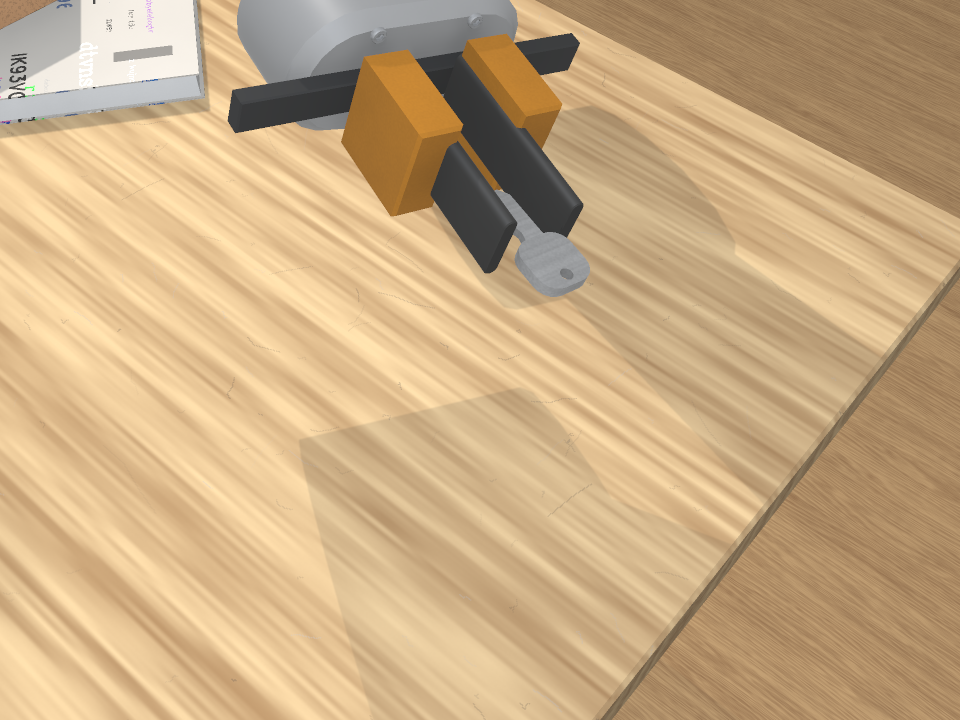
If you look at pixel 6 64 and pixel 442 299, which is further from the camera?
pixel 6 64

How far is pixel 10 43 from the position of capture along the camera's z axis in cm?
58.8

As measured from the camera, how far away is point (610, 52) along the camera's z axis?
2.005 feet

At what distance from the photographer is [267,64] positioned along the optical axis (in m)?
0.32

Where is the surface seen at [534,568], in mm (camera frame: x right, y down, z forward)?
(21, 81, 426)

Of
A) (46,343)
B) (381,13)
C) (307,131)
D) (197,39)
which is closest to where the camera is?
(381,13)

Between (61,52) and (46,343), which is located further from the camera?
(61,52)

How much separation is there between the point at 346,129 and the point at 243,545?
18.3 cm

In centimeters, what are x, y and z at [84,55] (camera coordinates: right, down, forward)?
(-20.9, -16.1, 58.2)

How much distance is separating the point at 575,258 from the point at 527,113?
4.5 cm

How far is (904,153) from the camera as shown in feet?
5.88

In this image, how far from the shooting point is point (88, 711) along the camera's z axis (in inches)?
15.44

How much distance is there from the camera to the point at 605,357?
1.595ft

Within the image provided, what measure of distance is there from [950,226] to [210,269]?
35.6 cm

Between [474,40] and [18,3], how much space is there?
376 millimetres

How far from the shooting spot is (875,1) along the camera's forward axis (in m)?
2.03

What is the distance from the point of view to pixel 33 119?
0.58m
